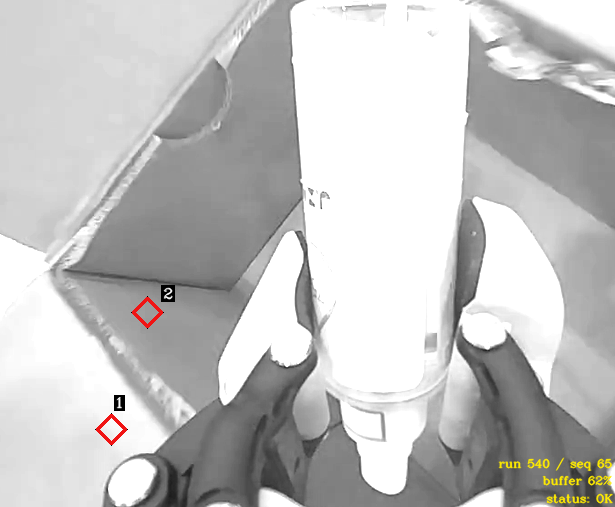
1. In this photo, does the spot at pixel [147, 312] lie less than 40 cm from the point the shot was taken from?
Yes.
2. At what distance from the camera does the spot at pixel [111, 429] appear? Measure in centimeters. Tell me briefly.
The spot at pixel [111, 429] sits about 22.4 cm away.
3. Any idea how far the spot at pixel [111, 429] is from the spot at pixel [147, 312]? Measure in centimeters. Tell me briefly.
roughly 7.8 cm
